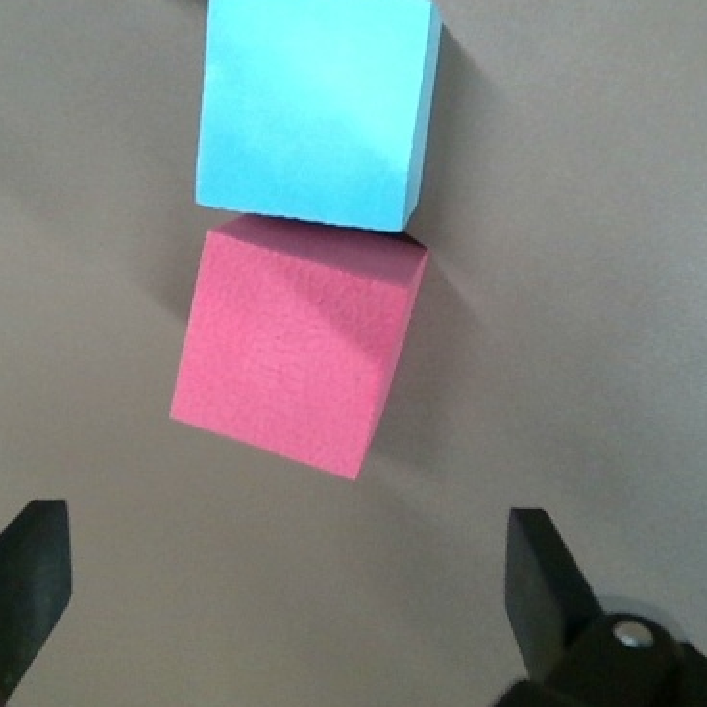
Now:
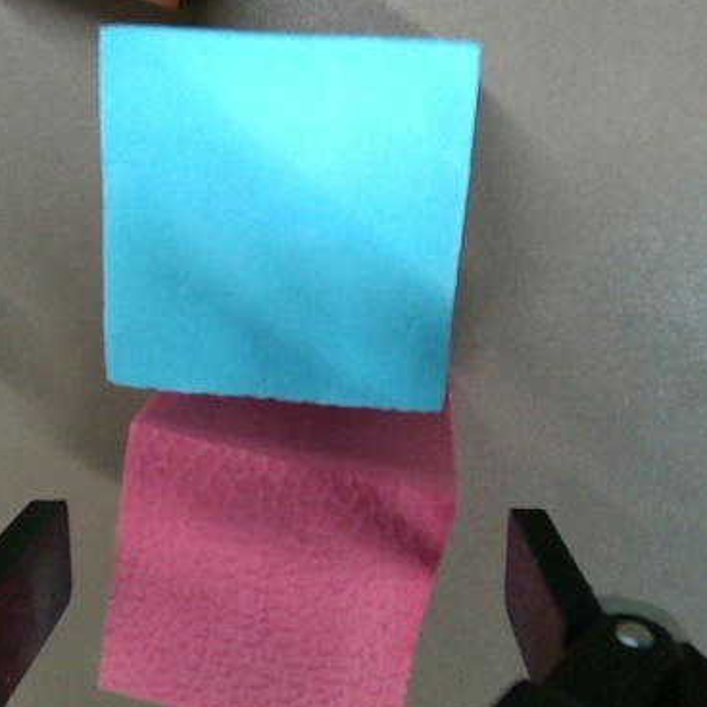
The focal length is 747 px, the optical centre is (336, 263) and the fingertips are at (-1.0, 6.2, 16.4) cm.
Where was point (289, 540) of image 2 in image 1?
[300, 315]
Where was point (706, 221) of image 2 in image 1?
[617, 149]
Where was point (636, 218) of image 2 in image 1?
[567, 143]
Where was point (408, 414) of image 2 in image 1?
[381, 236]
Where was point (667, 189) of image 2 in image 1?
[590, 124]
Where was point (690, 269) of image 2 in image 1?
[605, 183]
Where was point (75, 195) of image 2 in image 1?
[179, 110]
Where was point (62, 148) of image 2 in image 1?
[173, 78]
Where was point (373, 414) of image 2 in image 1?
[359, 234]
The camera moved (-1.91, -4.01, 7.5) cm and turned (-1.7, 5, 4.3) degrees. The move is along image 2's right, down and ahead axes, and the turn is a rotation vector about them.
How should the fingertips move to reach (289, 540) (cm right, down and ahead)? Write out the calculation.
Match in image 1: (300, 315)
Lens distortion: small
With the camera's turn undone = (300, 315) rotated by (1.7, -5, -4.3) degrees = (238, 298)
Shift in y = 298 - 540 = -242 px
Pixels from centre = 298 - 263 = 35 px
Depth = (focal length · move down - pixels from centre · move ahead) / shift = (747 · (-4.01) - 35 · 7.5) / (-242) = (-2995.47 - 262.5) / (-242) = -3257.97 / (-242) = 13.5 cm
Right of the camera = (x - centre x) · depth / focal length = (289 - 336) · 13.5 / 747 = -0.8 cm
Down from the camera = (y - centre y) · depth / focal length = (540 - 263) · 13.5 / 747 = 5.0 cm
From the fingertips = (right, down, depth) - fingertips = (-0.8, 5.0, 13.5) - (-1.0, 6.2, 16.4) = (0.2, -1.2, -2.9) cm
Between the fingers? maybe
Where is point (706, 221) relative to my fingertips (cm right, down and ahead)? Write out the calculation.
Match in image 1: (617, 149)
Lens distortion: small
With the camera's turn undone = (617, 149) rotated by (1.7, -5, -4.3) degrees = (536, 112)
Shift in x = 536 - 706 = -170 px
Pixels from centre = 536 - 336 = 200 px
Depth = (focal length · move right - pixels from centre · move ahead) / shift = (747 · (-1.91) - 200 · 7.5) / (-170) = (-1426.77 - 1500) / (-170) = -2926.77 / (-170) = 17.2 cm
Right of the camera = (x - centre x) · depth / focal length = (706 - 336) · 17.2 / 747 = 8.5 cm
Down from the camera = (y - centre y) · depth / focal length = (221 - 263) · 17.2 / 747 = -1.0 cm
From the fingertips = (right, down, depth) - fingertips = (8.5, -1.0, 17.2) - (-1.0, 6.2, 16.4) = (9.5, -7.2, 0.8) cm
Between the fingers? no
